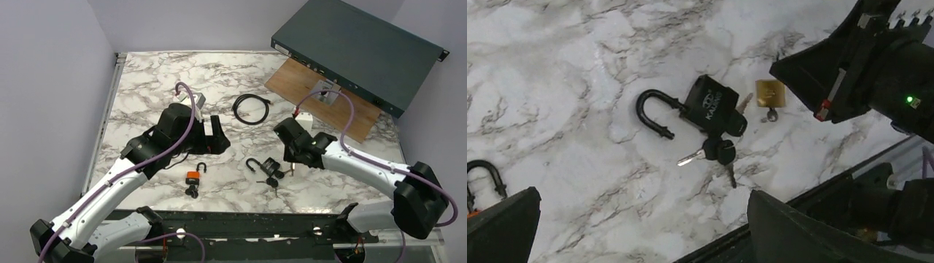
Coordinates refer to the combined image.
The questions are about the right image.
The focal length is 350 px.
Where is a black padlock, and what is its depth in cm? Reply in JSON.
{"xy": [713, 106], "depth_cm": 37.3}
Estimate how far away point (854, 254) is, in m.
0.081
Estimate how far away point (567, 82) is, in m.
0.328
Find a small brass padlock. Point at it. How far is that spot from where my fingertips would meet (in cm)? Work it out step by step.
Where the fingertips would meet: at (642, 199), depth ≈ 14.9 cm
Small brass padlock: at (770, 94), depth ≈ 43.7 cm
Forward = object depth − fingertip depth = 43.7 − 14.9 = 28.8 cm
Right of the fingertips ≈ 14.7 cm
Down from the fingertips ≈ -9.5 cm
Distance = √(forward² + right² + down²) = √(28.8² + 14.7² + (-9.5)²) = 33.7 cm
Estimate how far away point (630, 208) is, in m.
0.364
